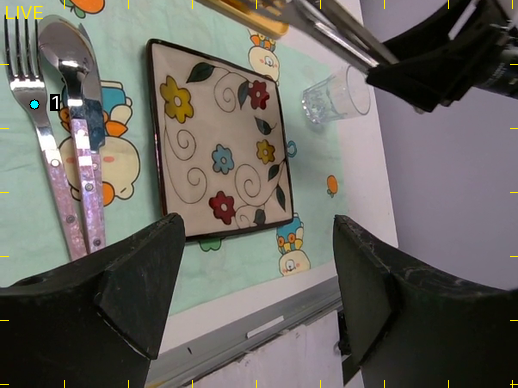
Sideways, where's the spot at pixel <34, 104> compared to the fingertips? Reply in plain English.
For the spot at pixel <34, 104>: 18.2 cm to the left.

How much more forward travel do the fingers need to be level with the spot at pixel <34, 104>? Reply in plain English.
13.5 cm along the approach axis.

